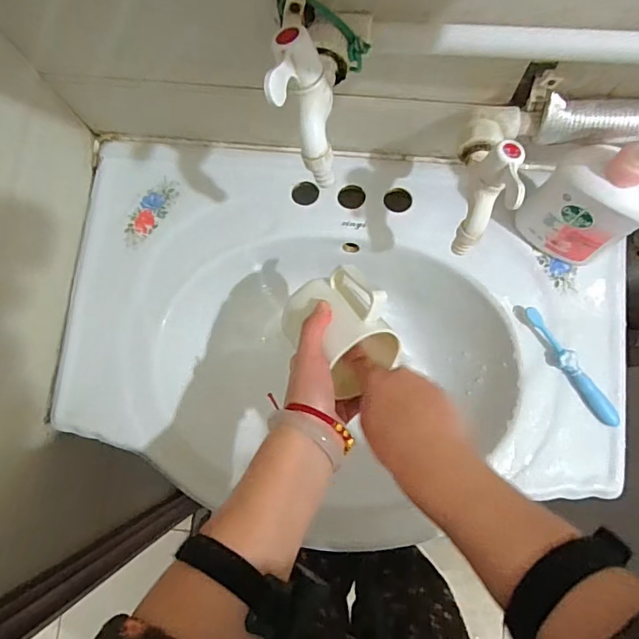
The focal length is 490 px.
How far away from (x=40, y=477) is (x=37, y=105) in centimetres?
39.4

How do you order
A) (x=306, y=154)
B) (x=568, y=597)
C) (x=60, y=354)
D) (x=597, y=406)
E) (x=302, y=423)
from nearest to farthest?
1. (x=568, y=597)
2. (x=306, y=154)
3. (x=302, y=423)
4. (x=597, y=406)
5. (x=60, y=354)

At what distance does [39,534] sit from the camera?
566 millimetres

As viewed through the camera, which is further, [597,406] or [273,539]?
[597,406]

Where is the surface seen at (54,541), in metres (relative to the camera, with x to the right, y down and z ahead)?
(-0.327, 0.274, 0.599)

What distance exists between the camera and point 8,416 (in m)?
0.48

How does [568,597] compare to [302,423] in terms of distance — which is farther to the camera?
[302,423]

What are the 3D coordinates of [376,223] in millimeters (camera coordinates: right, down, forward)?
(65, -109, 552)

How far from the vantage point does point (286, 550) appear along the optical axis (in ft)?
1.13

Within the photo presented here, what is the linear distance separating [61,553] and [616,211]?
739mm

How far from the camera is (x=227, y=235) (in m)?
0.57

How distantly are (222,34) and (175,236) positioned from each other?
24.0 cm

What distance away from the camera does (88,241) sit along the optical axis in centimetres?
56.4

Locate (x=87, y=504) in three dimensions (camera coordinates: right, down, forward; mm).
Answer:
(-316, 252, 661)

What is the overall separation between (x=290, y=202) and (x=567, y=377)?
35.5cm

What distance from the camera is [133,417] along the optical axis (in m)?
0.53

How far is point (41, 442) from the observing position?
0.54m

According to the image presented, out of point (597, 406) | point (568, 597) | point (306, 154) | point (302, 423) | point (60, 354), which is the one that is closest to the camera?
point (568, 597)

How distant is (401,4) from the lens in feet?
1.16

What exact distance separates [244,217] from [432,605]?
66.6 cm

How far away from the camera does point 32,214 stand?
482 millimetres

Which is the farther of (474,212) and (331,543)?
(331,543)

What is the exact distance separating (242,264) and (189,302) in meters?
0.08
